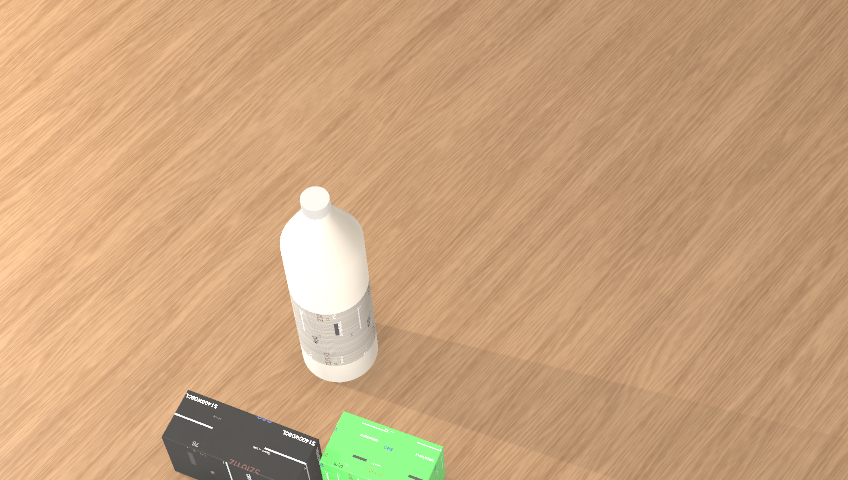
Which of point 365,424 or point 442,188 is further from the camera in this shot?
point 442,188

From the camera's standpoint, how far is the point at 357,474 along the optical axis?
172.4 centimetres

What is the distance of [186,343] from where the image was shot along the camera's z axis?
6.251 ft

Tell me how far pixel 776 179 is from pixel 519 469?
1.648 feet

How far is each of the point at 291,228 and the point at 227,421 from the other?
0.233 meters

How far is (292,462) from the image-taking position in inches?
67.77

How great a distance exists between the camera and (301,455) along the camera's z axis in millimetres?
1725

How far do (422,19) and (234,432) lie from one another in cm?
67.8

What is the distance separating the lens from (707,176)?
6.574ft

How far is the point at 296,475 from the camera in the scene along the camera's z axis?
5.620 ft

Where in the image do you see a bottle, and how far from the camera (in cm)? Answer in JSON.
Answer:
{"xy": [329, 288], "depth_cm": 169.5}

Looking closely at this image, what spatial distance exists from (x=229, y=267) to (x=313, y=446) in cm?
31.8

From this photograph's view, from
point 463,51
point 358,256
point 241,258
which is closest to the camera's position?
point 358,256

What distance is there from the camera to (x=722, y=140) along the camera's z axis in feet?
6.667

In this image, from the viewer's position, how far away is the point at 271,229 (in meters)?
1.987

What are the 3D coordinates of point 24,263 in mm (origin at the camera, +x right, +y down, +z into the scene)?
(-484, 28, 1974)

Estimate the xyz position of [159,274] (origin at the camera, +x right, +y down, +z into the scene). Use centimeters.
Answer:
(-31.8, 4.1, 195.8)

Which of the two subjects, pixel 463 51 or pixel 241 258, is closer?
pixel 241 258
